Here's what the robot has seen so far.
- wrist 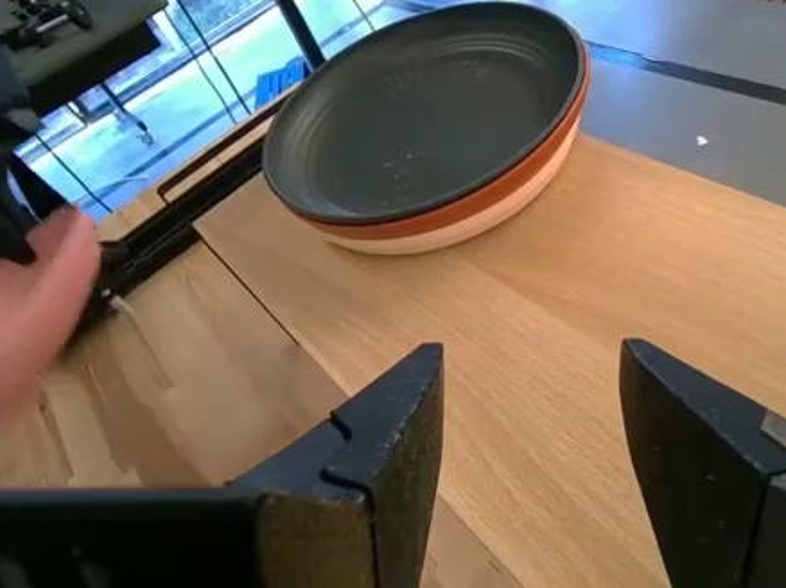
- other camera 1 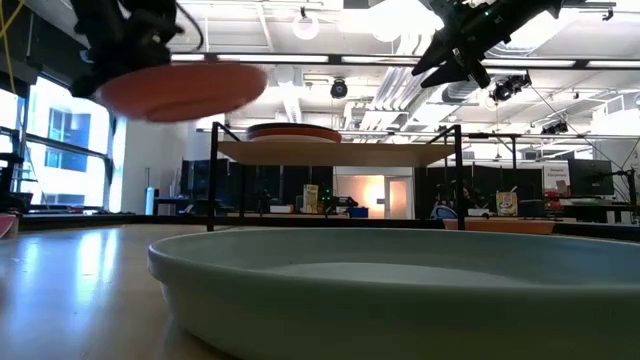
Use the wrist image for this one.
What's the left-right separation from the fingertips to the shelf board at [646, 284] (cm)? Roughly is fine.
Right by 7 cm.
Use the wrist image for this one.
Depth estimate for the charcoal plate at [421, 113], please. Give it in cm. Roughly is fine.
~37 cm.
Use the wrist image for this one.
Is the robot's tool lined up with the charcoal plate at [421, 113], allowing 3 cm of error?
No.
